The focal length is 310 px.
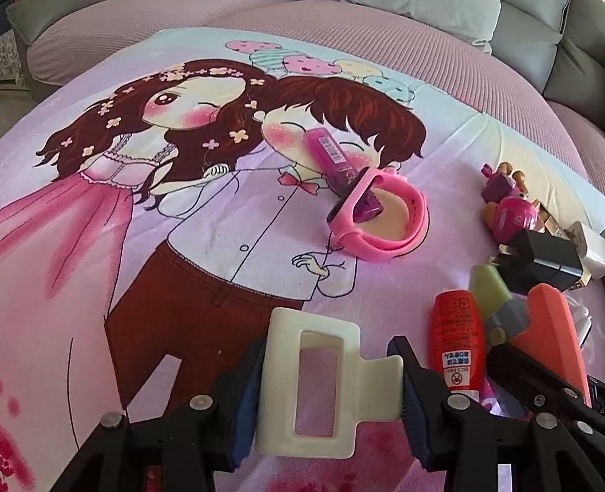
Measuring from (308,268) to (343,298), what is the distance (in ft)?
0.08

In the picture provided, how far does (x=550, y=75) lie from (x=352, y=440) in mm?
1091

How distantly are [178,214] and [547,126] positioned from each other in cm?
58.0

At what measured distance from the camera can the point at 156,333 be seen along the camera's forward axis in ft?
0.42

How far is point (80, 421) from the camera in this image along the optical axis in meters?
0.09

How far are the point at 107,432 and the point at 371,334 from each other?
120mm

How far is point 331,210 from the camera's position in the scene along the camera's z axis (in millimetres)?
168

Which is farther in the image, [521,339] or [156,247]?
[156,247]

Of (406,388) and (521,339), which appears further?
(521,339)

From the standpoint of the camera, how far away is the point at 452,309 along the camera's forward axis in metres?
0.14

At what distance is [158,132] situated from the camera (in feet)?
0.66

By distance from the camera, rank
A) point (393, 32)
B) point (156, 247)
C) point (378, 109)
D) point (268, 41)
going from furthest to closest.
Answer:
point (393, 32)
point (268, 41)
point (378, 109)
point (156, 247)

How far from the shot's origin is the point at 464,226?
19.2 centimetres

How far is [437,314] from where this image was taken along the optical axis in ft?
0.48

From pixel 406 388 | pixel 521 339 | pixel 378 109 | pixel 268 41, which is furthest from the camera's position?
pixel 268 41

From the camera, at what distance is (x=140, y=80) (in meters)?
0.24

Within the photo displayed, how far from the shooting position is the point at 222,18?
45.9cm

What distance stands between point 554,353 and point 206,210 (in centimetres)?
19.0

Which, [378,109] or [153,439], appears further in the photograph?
[378,109]

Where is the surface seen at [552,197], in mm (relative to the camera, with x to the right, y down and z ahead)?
(254, -56, 238)

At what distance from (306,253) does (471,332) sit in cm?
9.5

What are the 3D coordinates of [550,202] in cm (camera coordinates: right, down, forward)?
(24.4, -4.8, 23.2)

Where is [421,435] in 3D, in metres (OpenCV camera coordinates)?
(0.032, 0.051, 0.068)
